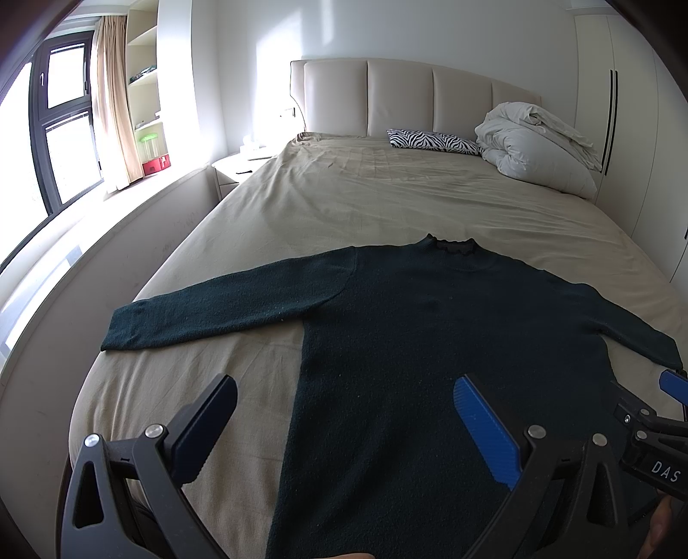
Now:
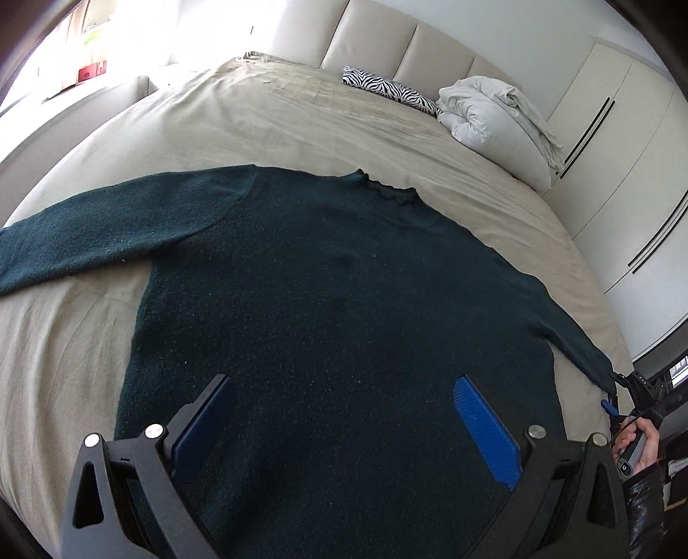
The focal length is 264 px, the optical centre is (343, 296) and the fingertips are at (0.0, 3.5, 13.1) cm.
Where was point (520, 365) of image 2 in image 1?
[575, 358]
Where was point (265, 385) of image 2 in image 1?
[391, 385]
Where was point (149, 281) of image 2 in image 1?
[305, 331]
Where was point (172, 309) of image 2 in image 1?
[326, 346]
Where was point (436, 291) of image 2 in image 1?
[499, 314]
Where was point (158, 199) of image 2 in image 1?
[292, 279]
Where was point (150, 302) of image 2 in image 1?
[310, 343]
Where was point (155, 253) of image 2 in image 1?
[304, 314]
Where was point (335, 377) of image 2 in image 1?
[434, 377]
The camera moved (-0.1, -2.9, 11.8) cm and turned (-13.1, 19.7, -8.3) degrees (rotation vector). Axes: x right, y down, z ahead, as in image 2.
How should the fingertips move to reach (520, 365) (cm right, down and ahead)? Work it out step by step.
Same point in image 1: (575, 358)
Lens distortion: too large to triangulate
Estimated depth: about 26.4 cm
Right of the camera: about 22.0 cm
Down from the camera: about 8.5 cm
Offset = (right, down, depth) - fingertips = (22.0, 8.5, 26.4) - (0.0, 3.5, 13.1) = (22.0, 5.0, 13.3) cm
If I closed now, would that point be between the fingertips? no
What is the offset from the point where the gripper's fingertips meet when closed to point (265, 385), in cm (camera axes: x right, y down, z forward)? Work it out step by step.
Same point in image 1: (391, 385)
Lens distortion: small
With the camera's turn undone = (391, 385) rotated by (13.1, -19.7, 8.3) degrees = (291, 321)
Disparity in y = 321 - 385 = -64 px
Pixels from centre = 321 - 296 = 25 px
Depth = (focal length * move down - pixels from centre * move ahead) / disparity = (264 * (-2.9) - 25 * 11.8) / (-64) = (-765.6 - 295) / (-64) = -1060.6 / (-64) = 16.6 cm
Right of the camera: about -5.2 cm
Down from the camera: about 6.0 cm
Offset = (right, down, depth) - fingertips = (-5.2, 6.0, 16.6) - (0.0, 3.5, 13.1) = (-5.2, 2.5, 3.5) cm
If I closed now, would that point be between the fingertips? no
